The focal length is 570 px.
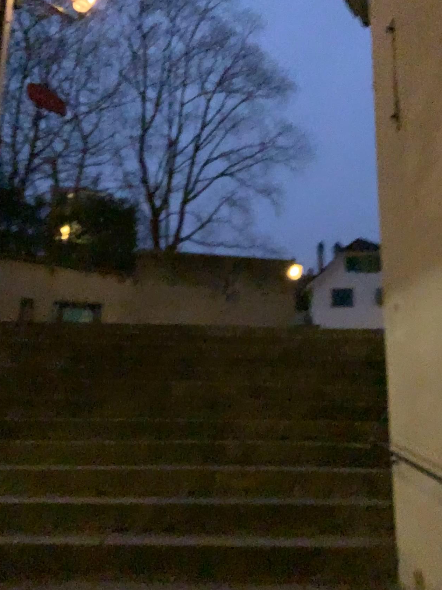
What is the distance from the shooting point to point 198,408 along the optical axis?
16.3 feet

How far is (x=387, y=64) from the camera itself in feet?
11.0

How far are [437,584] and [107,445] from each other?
8.45 feet

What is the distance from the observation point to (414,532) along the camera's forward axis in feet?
8.85

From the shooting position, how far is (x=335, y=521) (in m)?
3.51

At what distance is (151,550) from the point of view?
321 cm

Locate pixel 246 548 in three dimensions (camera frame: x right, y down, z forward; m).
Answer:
(0.15, 1.48, 3.29)

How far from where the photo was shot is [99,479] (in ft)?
12.6

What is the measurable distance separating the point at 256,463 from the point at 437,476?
5.91 feet

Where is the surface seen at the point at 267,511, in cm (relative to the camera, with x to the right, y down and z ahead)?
(30, 139, 363)

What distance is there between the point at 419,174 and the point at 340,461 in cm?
228

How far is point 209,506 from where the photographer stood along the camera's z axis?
3.66 metres

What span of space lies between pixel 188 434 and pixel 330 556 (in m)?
1.57

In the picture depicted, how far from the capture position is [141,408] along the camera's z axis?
491 cm

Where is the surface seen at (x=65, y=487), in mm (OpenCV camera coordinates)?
(-1041, 1284, 3748)

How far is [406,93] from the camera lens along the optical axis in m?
3.08

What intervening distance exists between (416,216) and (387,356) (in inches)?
29.1
